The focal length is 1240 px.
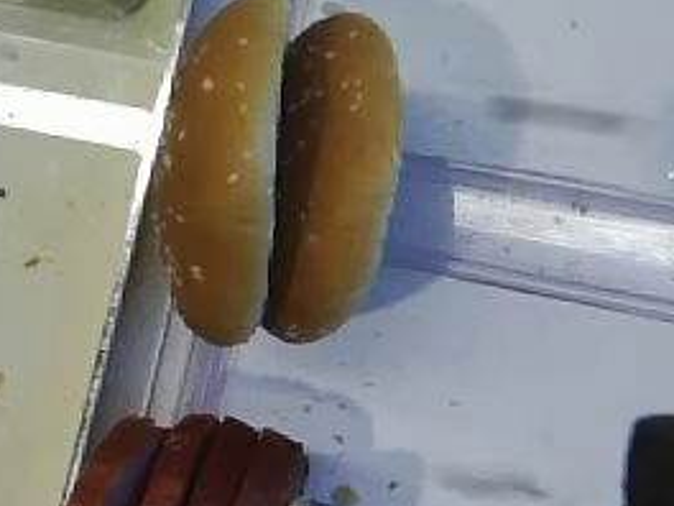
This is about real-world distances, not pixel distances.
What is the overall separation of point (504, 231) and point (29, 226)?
15.5cm

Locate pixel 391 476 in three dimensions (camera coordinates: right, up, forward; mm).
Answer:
(16, -67, 382)

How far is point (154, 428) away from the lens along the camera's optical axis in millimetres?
343

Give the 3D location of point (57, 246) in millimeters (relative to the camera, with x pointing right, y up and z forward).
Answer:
(-92, 2, 407)

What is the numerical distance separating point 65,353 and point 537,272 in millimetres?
152

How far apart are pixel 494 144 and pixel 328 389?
0.091 m

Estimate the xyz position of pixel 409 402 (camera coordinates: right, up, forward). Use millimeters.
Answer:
(22, -45, 383)

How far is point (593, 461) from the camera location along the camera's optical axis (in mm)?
372

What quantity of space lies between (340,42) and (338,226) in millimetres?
50

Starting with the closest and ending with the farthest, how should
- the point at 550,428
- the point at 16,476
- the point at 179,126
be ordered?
the point at 179,126 → the point at 550,428 → the point at 16,476

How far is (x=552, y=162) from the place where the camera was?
384 millimetres

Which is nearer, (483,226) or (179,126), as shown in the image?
(179,126)

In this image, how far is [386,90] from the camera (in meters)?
0.314

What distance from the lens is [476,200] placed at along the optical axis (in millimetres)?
386

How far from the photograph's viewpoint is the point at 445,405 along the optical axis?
382 millimetres

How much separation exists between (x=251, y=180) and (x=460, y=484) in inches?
5.31

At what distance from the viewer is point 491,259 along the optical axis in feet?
1.259

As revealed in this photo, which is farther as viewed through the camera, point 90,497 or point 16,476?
point 16,476

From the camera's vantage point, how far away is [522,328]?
0.380 m

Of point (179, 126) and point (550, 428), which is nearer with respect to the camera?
point (179, 126)

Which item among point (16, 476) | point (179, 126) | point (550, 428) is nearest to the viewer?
point (179, 126)

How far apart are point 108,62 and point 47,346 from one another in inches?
3.80

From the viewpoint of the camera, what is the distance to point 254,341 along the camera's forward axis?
394mm
